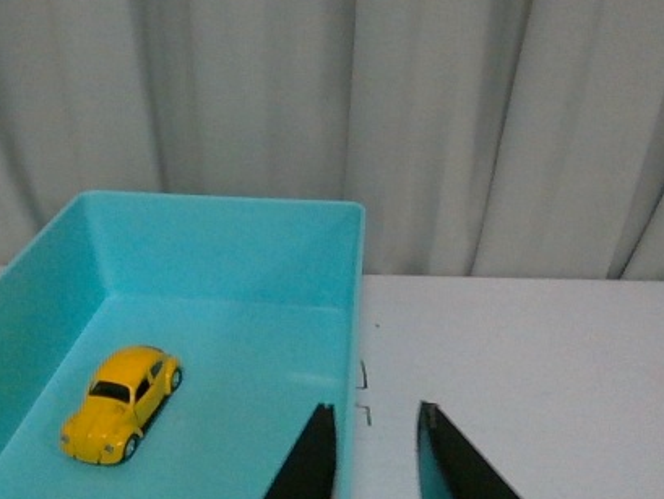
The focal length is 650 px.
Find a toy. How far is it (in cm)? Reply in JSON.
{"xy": [132, 384], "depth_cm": 42.1}
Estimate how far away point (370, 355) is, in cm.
52.2
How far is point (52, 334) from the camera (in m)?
0.49
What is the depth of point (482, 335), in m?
0.55
